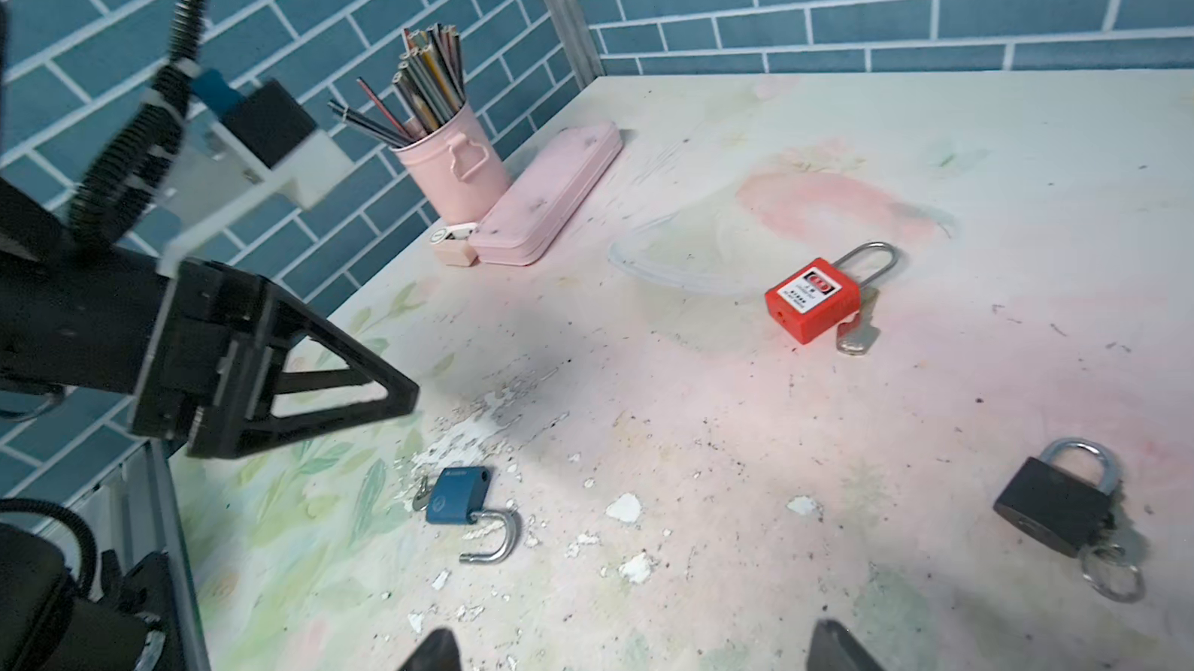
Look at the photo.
The red padlock at (812, 299) width (centimetres)? Roughly is fine. Number only.
Answer:
4
How far back from the lens is the red padlock at (812, 299) (centimetres)? Roughly is fine. Number only.
Answer:
32
Tell me how far into the scene the black padlock at (1058, 509) sits, measured from the camera. [centimetres] Roughly is fine. Number only.
Answer:
22
What is the distance between the black padlock at (1058, 509) and the blue padlock at (461, 487), measured point to point (centimetres)? Roughly is fine. Number only.
Answer:
32
